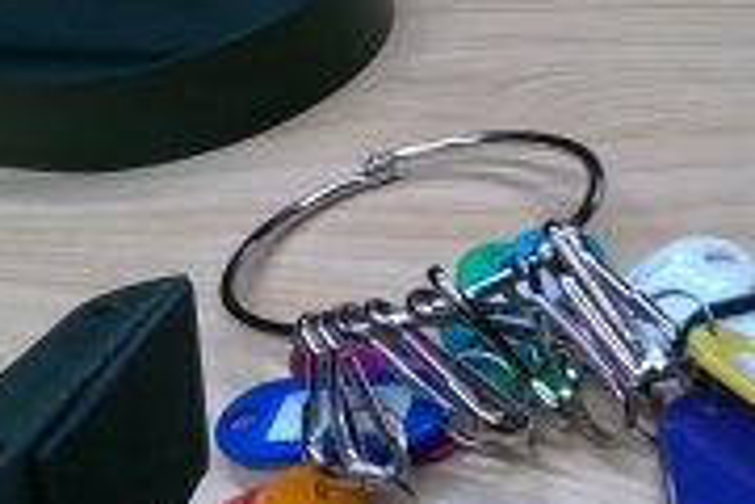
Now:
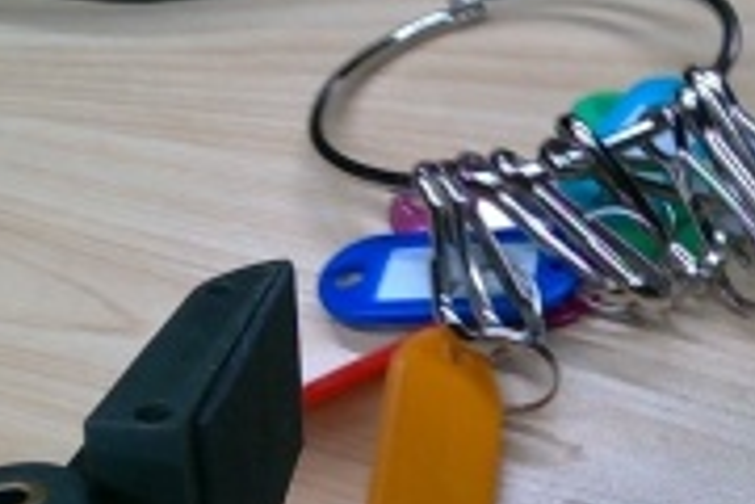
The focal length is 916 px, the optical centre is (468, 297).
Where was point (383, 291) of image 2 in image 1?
[274, 432]
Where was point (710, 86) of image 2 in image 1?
[565, 236]
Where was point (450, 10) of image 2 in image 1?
[364, 172]
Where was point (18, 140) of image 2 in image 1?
out of view
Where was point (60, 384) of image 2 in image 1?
out of view
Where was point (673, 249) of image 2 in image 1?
[535, 387]
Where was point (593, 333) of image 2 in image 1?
[464, 468]
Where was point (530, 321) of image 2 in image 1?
[396, 457]
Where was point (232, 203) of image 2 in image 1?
hidden
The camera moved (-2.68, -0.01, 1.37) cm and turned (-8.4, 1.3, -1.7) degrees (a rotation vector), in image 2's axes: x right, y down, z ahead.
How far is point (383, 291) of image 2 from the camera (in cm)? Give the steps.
Same point in image 1: (274, 432)
Lens distortion: small
Without the rotation = (274, 432) rotated by (8.4, -1.3, 1.7) degrees = (252, 291)
Parallax in x = 252 − 383 = -131 px
Pixels from centre = 252 − 468 = -216 px
Depth = (focal length × move right − pixels from centre × move ahead) ÷ parallax = (916 × (-2.68) − (-216) × 1.37) ÷ (-131) = (-2454.88 − (-295.92)) ÷ (-131) = -2158.96 ÷ (-131) = 16.5 cm
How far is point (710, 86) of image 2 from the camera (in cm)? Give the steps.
Same point in image 1: (565, 236)
Lens distortion: small
Without the rotation = (565, 236) rotated by (8.4, -1.3, 1.7) degrees = (550, 102)
Parallax in x = 550 − 710 = -160 px
Pixels from centre = 550 − 468 = 82 px
Depth = (focal length × move right − pixels from centre × move ahead) ÷ parallax = (916 × (-2.68) − 82 × 1.37) ÷ (-160) = (-2454.88 − 112.34) ÷ (-160) = -2567.22 ÷ (-160) = 16.0 cm
